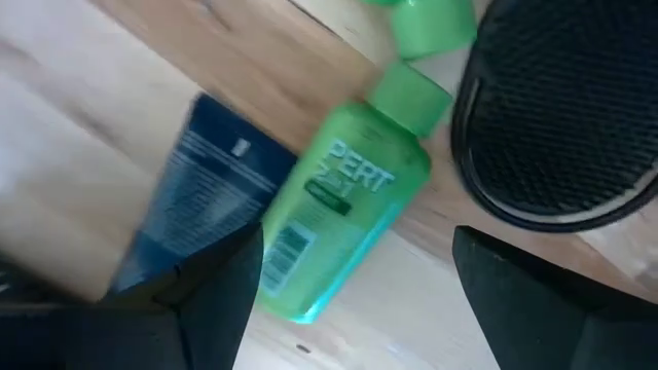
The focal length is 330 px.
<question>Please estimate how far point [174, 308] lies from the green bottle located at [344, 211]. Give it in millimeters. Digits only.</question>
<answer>64</answer>
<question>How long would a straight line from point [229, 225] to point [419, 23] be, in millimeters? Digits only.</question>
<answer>97</answer>
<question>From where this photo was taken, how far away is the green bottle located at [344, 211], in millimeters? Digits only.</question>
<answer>111</answer>
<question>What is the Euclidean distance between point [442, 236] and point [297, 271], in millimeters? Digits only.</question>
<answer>60</answer>
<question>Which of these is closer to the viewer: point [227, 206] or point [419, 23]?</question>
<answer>point [419, 23]</answer>
